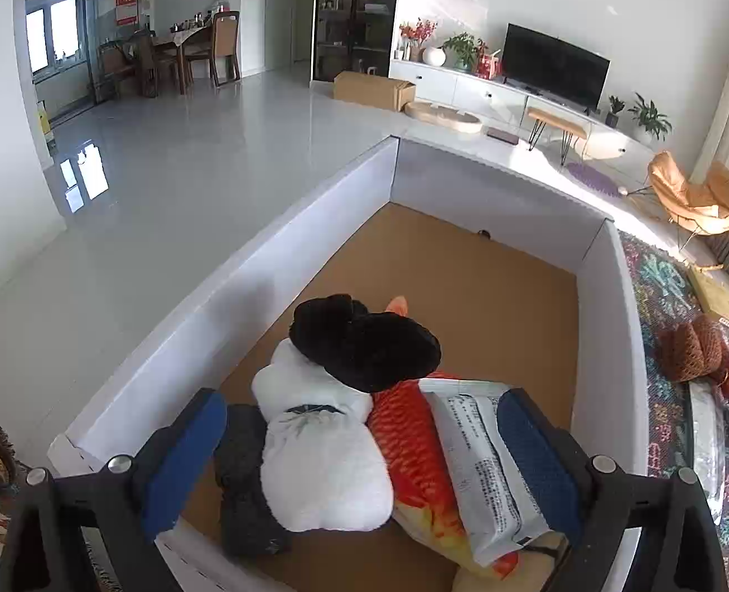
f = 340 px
Depth reading at the white plush at pixel <320, 459>?
[a] 0.047 metres
[b] 0.082 metres
[c] 0.146 metres
c
I'd like the distance from the camera to the orange fish toy at pixel <411, 436>.
[a] 0.309 metres
[b] 0.193 metres
[c] 0.496 metres
b
Could you tell me how far apart pixel <616, 154> and the white plush at pixel <320, 459> really are?
[a] 1.292 metres
[b] 3.000 metres
[c] 1.969 metres
[d] 4.570 metres
b
In this picture, how far from the camera is the white-walled cardboard box at pixel <627, 358>?
[a] 0.898 metres
[b] 0.425 metres
[c] 0.201 metres
c
